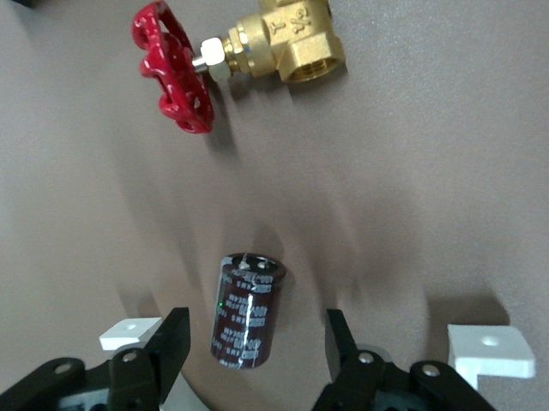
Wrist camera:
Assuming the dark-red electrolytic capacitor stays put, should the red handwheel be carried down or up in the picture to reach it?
down

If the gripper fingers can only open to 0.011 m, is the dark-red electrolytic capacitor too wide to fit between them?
Yes

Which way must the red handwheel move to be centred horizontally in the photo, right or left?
right

